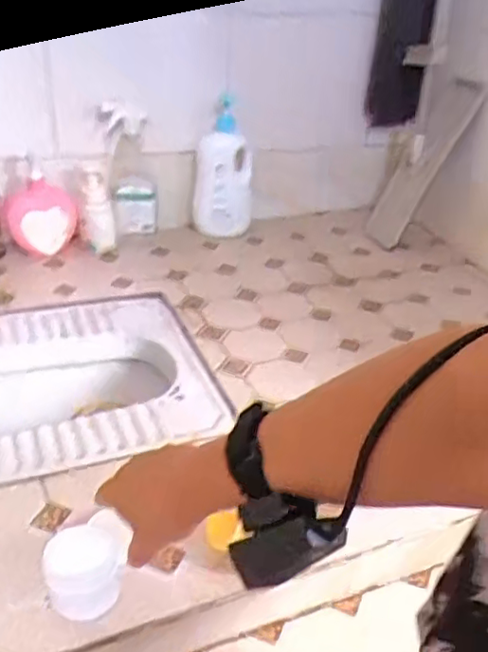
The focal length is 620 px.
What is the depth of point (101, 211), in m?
1.117
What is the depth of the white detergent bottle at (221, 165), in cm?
117.5
